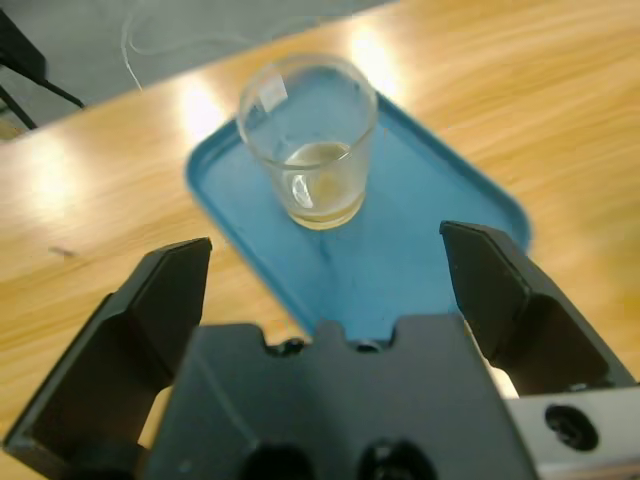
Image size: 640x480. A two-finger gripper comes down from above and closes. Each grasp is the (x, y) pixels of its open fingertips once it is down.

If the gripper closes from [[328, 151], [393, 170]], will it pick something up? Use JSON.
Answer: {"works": true}

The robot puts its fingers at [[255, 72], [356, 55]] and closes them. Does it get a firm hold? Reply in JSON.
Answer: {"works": false, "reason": "slips"}

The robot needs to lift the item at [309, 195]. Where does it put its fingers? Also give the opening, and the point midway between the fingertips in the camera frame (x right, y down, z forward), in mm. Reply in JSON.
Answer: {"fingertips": [[250, 176], [377, 129]], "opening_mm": 90, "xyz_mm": [-8, -71, 198]}

